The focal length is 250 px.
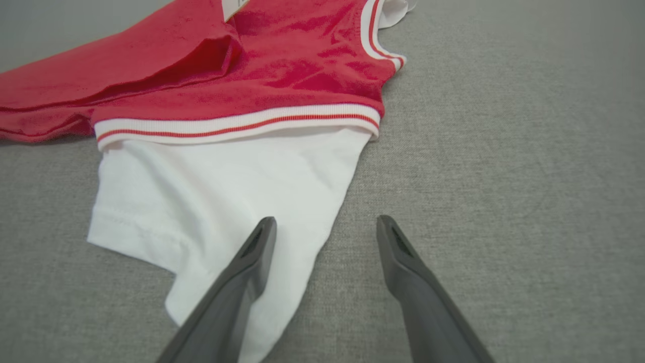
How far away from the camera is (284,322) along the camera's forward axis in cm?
8.9

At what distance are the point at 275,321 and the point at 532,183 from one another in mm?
129

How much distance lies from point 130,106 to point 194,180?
0.078 metres

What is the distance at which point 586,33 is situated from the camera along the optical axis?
0.213 meters

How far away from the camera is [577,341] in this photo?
0.078m

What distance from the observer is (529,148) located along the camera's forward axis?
12.8 cm

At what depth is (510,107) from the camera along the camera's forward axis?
0.486 feet

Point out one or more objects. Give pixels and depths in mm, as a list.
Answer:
- white sleeve (227, 191): 118 mm

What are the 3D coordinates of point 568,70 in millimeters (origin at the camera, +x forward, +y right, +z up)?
(174, 182, 81)

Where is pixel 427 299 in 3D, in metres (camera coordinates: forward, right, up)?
(0.065, 0.028, -0.032)

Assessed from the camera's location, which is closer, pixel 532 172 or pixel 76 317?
pixel 76 317

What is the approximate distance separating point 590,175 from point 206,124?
0.200m

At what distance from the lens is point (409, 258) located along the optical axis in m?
0.078

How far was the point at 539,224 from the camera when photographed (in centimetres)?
10.3

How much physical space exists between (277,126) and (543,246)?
131 millimetres

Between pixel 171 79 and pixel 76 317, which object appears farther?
pixel 171 79

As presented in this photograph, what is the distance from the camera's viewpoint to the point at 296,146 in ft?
0.434

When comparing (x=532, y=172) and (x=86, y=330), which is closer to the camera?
(x=86, y=330)
